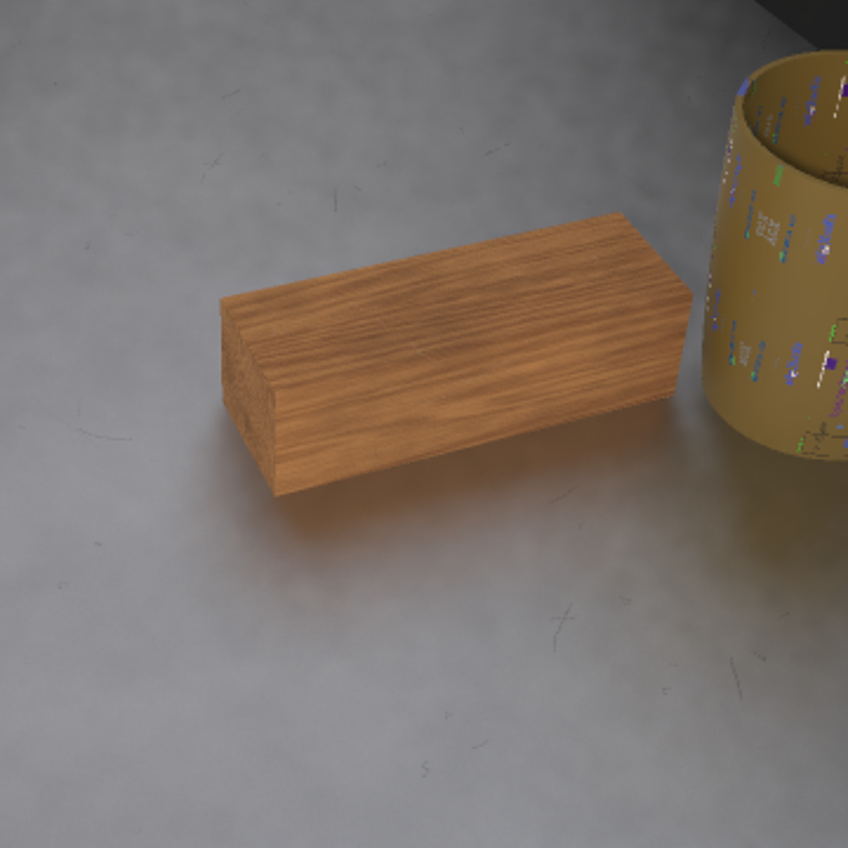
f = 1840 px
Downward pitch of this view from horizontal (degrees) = 41
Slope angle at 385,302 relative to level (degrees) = 0
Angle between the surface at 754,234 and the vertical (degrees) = 1
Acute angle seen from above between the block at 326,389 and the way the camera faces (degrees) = 63
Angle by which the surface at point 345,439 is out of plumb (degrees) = 0
